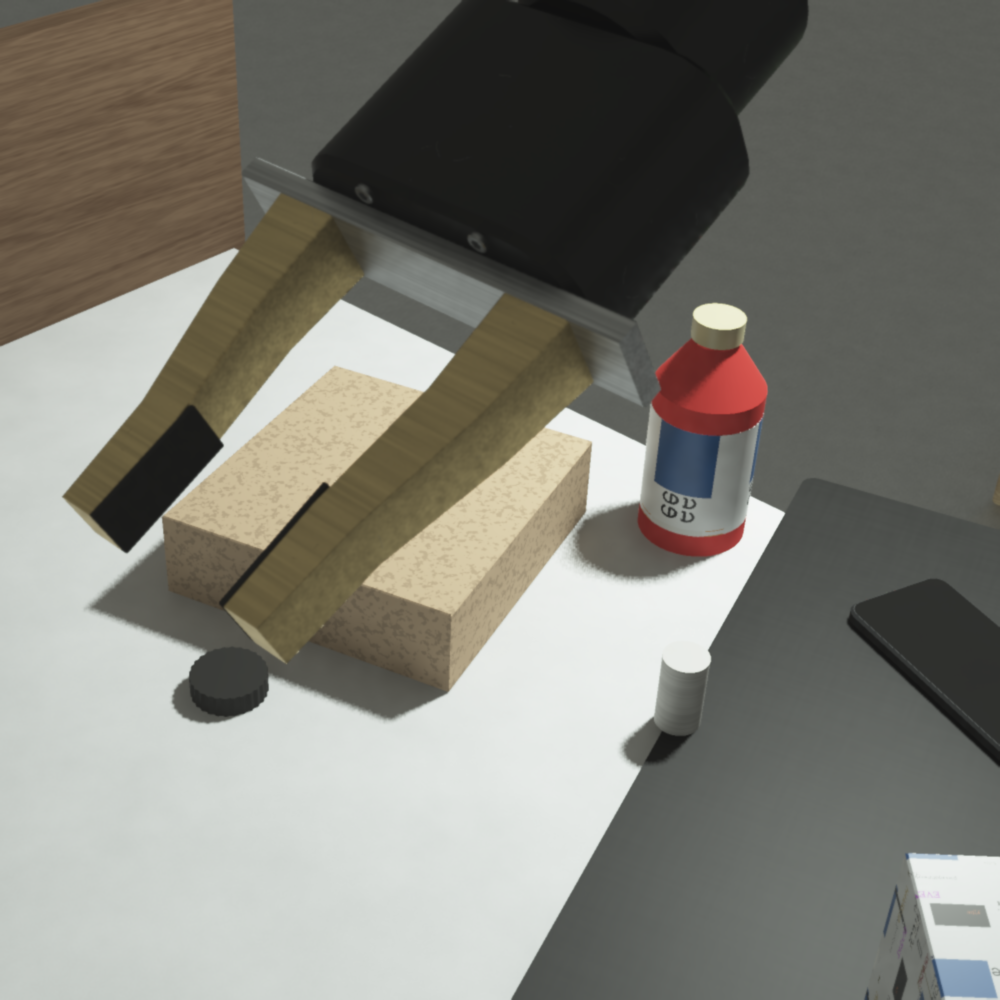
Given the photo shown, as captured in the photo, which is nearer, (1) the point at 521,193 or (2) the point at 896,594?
(1) the point at 521,193

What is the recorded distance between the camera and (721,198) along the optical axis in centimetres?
35.0

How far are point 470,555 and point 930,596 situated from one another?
271mm

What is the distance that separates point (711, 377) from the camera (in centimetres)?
90.4

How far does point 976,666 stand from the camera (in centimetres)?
87.5

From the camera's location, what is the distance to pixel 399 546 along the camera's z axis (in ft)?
1.063

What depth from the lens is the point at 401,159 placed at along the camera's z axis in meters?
0.345

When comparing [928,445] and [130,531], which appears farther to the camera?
[928,445]

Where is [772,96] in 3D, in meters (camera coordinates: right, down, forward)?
(0.699, -1.036, 4.119)

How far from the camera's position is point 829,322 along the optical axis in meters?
3.150

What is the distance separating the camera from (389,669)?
2.841 feet

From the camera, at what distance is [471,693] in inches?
33.69

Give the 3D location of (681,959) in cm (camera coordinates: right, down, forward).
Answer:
(8.1, 20.5, 71.6)

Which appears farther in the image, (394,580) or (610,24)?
(394,580)

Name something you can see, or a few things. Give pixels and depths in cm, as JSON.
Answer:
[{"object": "box", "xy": [423, 582], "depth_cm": 84.5}, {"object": "cap", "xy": [229, 681], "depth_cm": 83.7}]

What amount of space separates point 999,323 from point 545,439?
2.436m

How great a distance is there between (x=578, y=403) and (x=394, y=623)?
2.042m

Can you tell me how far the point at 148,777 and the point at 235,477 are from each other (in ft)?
0.636
